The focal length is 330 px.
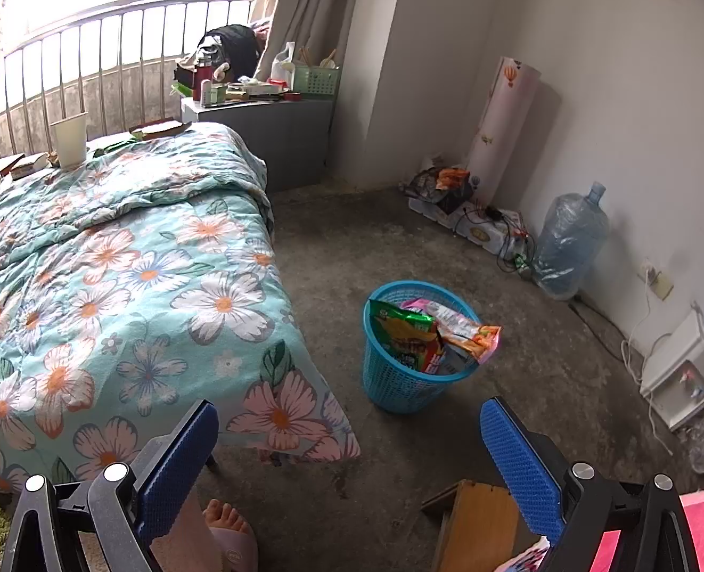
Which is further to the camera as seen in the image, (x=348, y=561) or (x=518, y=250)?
(x=518, y=250)

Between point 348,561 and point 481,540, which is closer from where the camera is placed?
point 481,540

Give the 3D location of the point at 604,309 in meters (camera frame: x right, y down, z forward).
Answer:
(1.094, 0.073, 1.123)

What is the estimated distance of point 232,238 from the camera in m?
0.289

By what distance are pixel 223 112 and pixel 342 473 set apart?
3.694 feet

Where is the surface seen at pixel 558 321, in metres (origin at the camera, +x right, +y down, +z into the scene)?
(0.762, 0.115, 1.043)

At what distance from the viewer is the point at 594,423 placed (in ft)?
2.409

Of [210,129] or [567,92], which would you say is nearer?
[210,129]

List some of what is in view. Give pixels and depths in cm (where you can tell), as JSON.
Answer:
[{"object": "blue mesh bin", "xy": [408, 360]}, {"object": "grey bedside cabinet", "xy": [262, 117], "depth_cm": 106.1}, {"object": "wooden stool", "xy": [475, 538], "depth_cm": 35.5}]

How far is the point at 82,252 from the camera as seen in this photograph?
0.795ft

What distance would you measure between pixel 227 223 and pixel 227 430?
195 millimetres

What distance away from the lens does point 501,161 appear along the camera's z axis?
1243mm

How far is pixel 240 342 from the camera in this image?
210 mm

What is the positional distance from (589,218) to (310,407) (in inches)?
47.10

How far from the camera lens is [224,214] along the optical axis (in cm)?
31.6

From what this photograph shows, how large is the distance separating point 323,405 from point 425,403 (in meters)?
0.507

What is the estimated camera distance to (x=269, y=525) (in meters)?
0.480

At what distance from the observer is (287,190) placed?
134.6 cm
